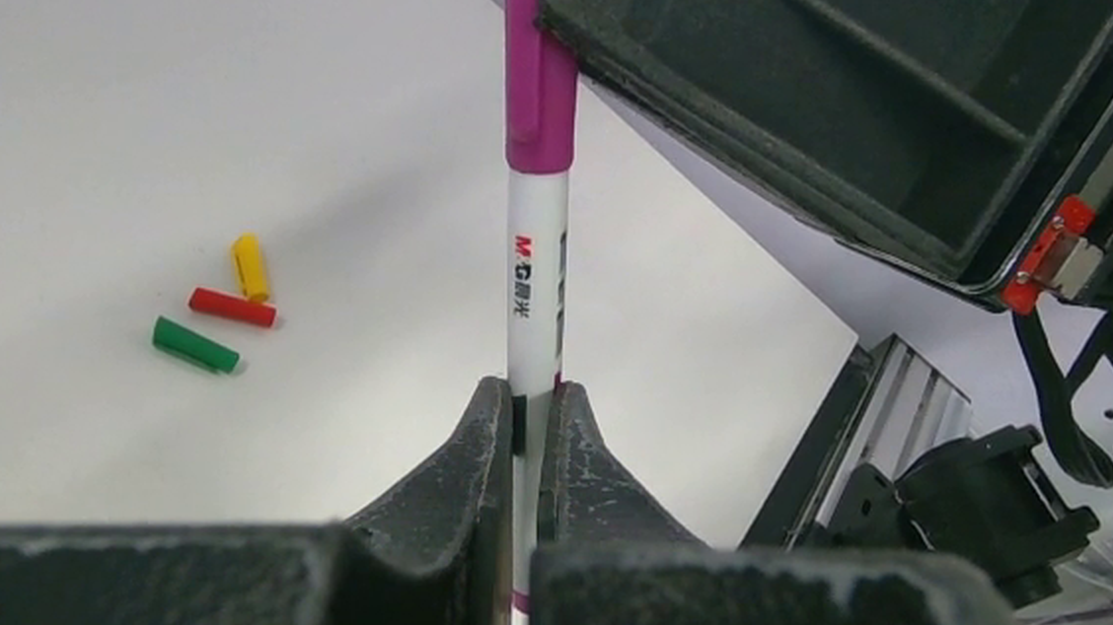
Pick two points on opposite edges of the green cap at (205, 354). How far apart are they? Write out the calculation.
Real size ≈ 4.1 cm
Edge pixels: (154, 329), (234, 368)
Apparent size = sqrt((234 - 154)^2 + (368 - 329)^2) = 89 px
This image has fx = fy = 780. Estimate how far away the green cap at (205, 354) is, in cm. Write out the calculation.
Depth = focal length * real size / apparent size = 780 * 4.1 / 89 = 35.9 cm
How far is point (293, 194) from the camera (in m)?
0.477
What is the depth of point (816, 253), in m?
0.719
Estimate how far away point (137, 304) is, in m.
0.382
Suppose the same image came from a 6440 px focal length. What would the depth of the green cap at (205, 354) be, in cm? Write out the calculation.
Depth = focal length * real size / apparent size = 6440 * 4.1 / 89 = 296.7 cm
